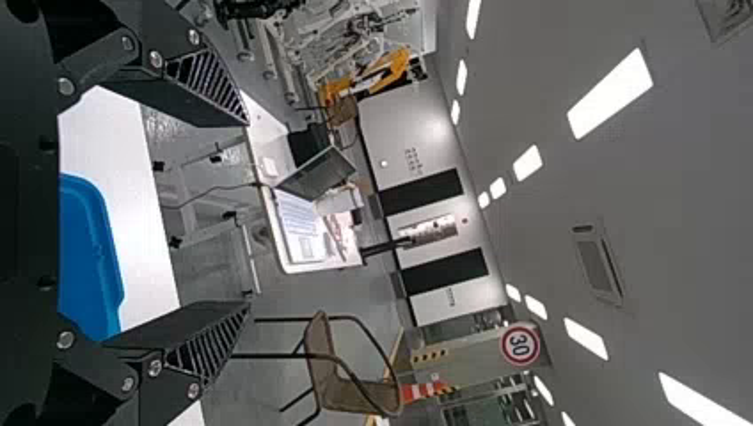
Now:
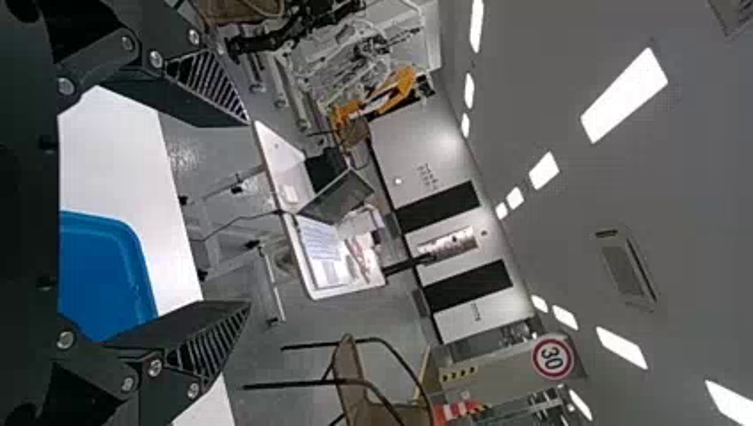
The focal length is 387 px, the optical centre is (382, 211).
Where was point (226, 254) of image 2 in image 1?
[201, 223]
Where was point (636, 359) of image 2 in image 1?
[599, 350]
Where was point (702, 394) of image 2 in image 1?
[655, 386]
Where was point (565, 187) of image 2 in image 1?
[547, 181]
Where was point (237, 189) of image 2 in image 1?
[216, 158]
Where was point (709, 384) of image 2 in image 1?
[662, 376]
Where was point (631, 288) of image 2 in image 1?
[600, 283]
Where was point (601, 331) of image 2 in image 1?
[568, 322]
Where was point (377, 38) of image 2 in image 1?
[372, 15]
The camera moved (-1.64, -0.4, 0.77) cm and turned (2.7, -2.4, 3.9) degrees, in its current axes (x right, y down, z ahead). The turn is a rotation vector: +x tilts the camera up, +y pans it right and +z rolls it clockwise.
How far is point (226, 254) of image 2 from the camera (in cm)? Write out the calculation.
Match in image 1: (201, 223)
Lens distortion: small
With the camera's turn undone = (201, 223) rotated by (-2.7, 2.4, -3.9) degrees = (222, 252)
Shift in x = 222 - 226 = -4 px, too small to triangulate
Depth by eye: about 207.7 cm
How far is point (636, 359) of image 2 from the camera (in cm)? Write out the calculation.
Match in image 1: (599, 350)
Lens distortion: small
With the camera's turn undone = (599, 350) rotated by (-2.7, 2.4, -3.9) degrees = (635, 358)
Shift in x = 635 - 636 = -1 px, too small to triangulate
Depth by eye: about 439.5 cm
